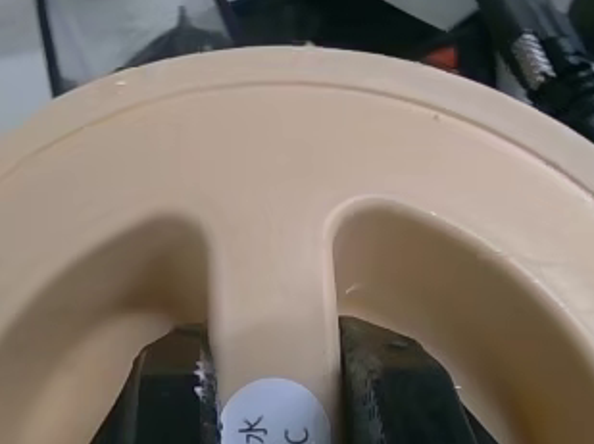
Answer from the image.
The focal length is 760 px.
Prompt: camera to the surface at (248, 222) distance pls
1) 3.3 centimeters
2) 1.9 centimeters
3) 5.7 centimeters
4) 9.8 centimeters
Response: 4) 9.8 centimeters

Prompt: i need the depth for the surface at (227, 329)
1) 19.4 centimeters
2) 4.1 centimeters
3) 42.0 centimeters
4) 9.0 centimeters
Response: 4) 9.0 centimeters

Prompt: Need the closer of the surface at (93, 312) and the surface at (391, 389) to the camera.
1) the surface at (93, 312)
2) the surface at (391, 389)
Response: 2) the surface at (391, 389)

Prompt: Looking at this photo, what's the depth of the surface at (68, 321)?
1) 16.1 centimeters
2) 9.9 centimeters
Response: 2) 9.9 centimeters

